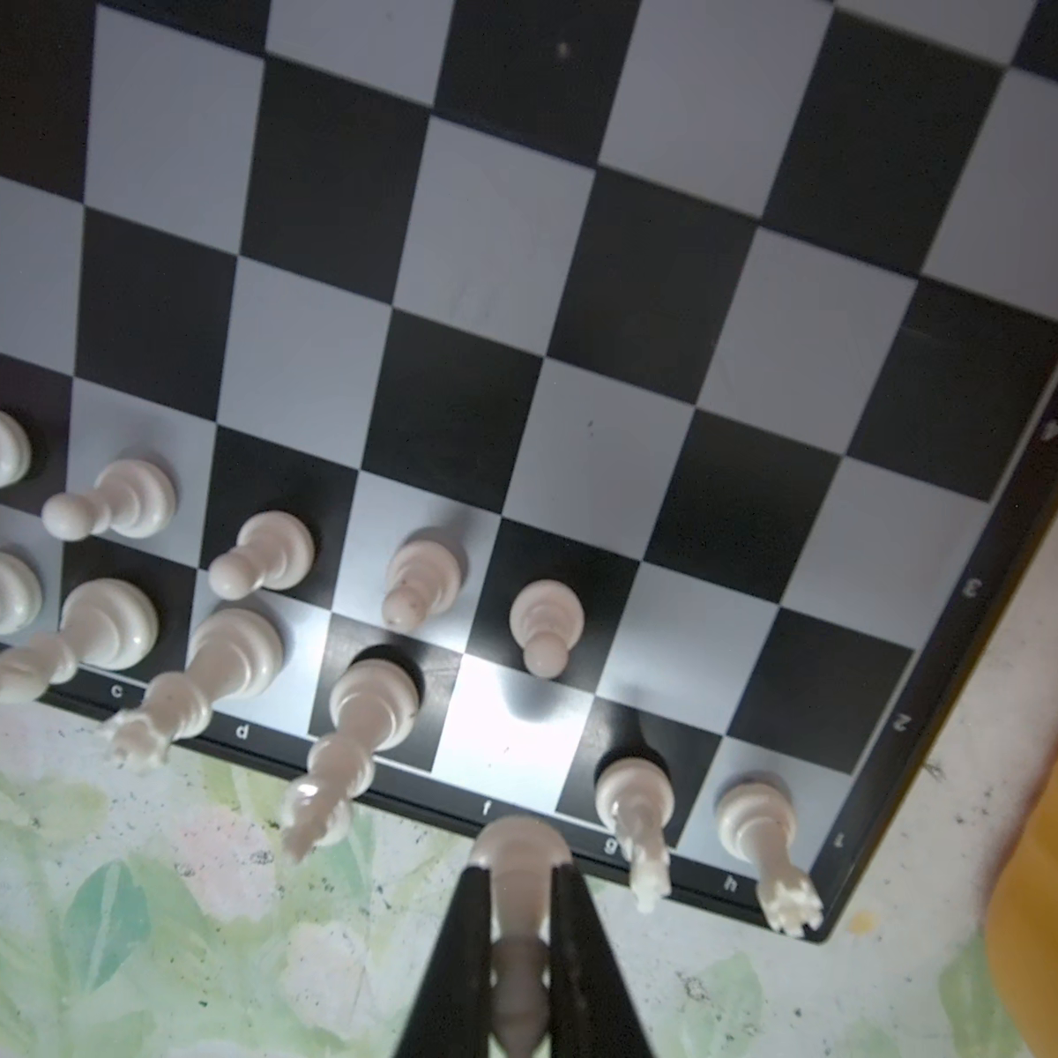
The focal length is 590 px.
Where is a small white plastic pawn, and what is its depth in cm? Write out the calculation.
Position in the image: (422, 582)
Edges: (386, 582), (458, 592)
Apparent span = √((458 - 386)² + (592 - 582)²) = 73 px
True span ≈ 1.5 cm
Depth = focal length × true span / apparent span = 590 × 1.5 / 73 = 12.1 cm
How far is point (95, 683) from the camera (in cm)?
14.6
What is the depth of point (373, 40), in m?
0.11
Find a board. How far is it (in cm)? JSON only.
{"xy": [669, 299], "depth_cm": 11.5}
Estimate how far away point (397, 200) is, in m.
0.11
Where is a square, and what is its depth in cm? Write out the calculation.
Position in the image: (498, 200)
Edges: (411, 215), (571, 259)
Apparent span = √((571 - 411)² + (259 - 215)²) = 166 px
True span ≈ 3.2 cm
Depth = focal length × true span / apparent span = 590 × 3.2 / 166 = 11.4 cm
